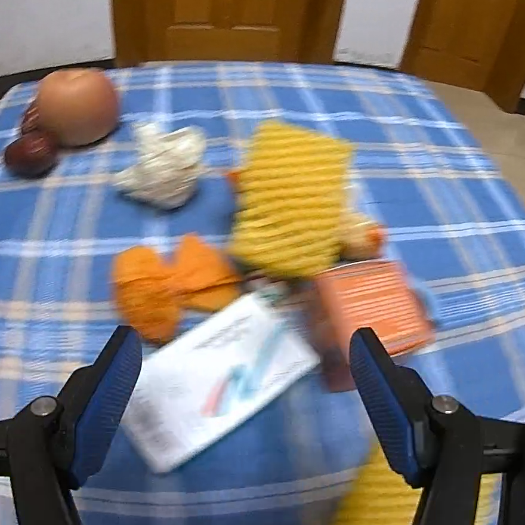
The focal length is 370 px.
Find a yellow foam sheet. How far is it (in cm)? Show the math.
Location: (290, 200)
Opposite edges: (238, 192), (343, 208)
Apparent span = √((343 - 238)² + (208 - 192)²) = 106 px
Real span ≈ 5.5 cm
Depth = focal length × real span / apparent span = 370 × 5.5 / 106 = 19.2 cm
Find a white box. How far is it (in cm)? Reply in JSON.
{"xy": [219, 379], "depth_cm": 14.9}
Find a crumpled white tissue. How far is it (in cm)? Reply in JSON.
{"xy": [165, 167], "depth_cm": 20.7}
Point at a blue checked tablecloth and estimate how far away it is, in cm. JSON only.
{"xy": [16, 224], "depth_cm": 22.4}
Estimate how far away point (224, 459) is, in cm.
14.5
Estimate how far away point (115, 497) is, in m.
0.127
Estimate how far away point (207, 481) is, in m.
0.137
